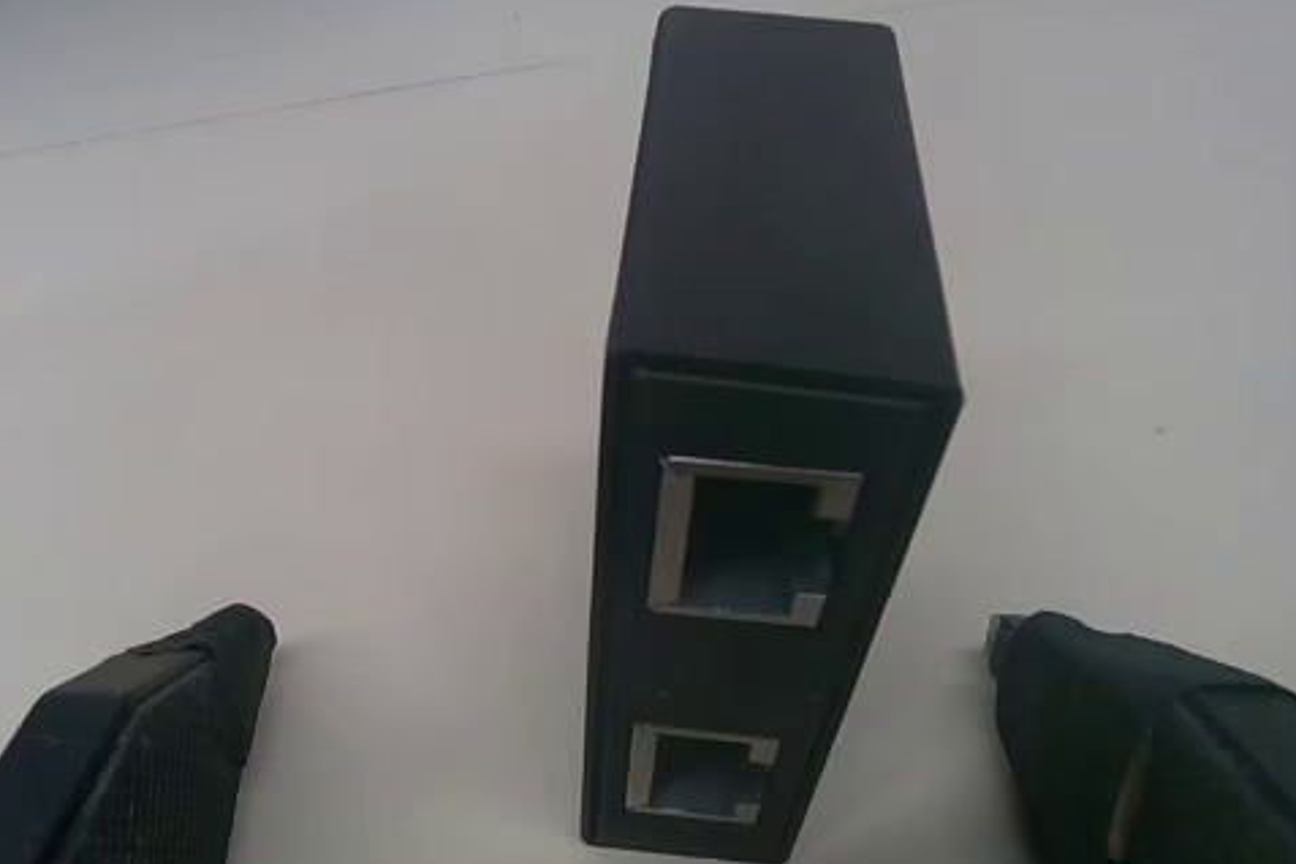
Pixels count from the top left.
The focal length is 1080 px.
- the small black box_width: 2.0 cm
- approx. length of the small black box: 7.1 cm
